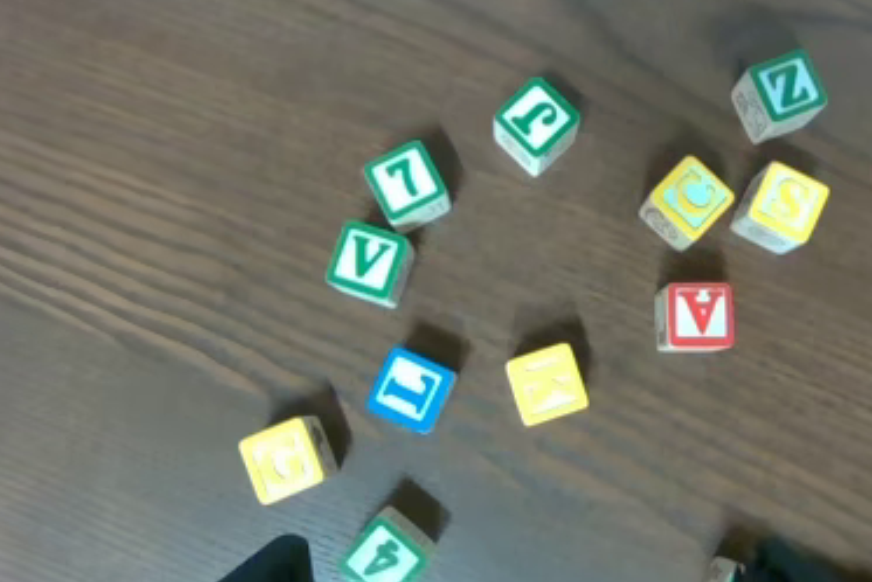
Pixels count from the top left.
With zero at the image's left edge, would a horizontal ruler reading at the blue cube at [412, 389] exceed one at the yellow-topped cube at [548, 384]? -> no
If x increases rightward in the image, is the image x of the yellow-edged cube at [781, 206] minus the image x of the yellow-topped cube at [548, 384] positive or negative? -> positive
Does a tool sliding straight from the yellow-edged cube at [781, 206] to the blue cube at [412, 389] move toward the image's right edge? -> no
